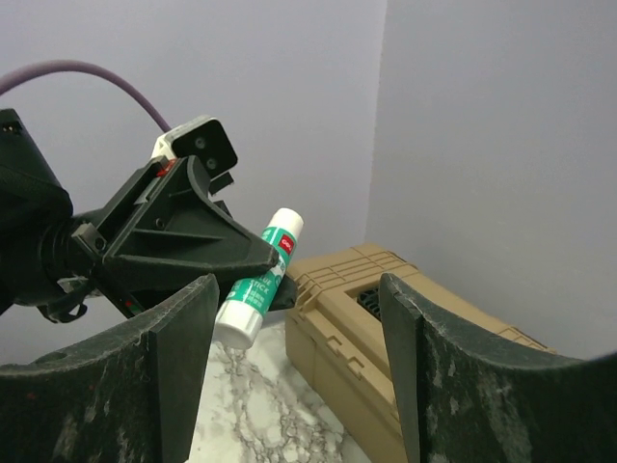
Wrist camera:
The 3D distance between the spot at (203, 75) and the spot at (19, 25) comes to 24.4 centimetres.
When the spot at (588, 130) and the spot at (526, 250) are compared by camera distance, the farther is the spot at (526, 250).
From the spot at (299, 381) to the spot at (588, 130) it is 60.6 centimetres.
